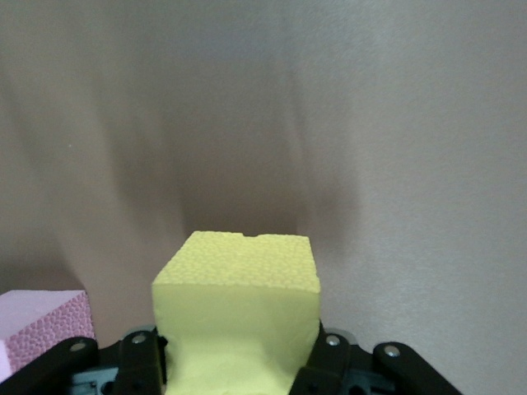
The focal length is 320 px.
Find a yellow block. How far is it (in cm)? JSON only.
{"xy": [236, 296], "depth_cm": 10.9}
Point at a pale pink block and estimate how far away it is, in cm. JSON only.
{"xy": [37, 318], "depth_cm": 18.3}
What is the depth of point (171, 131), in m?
0.19
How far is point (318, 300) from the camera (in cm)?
10.9
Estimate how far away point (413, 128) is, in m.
0.17
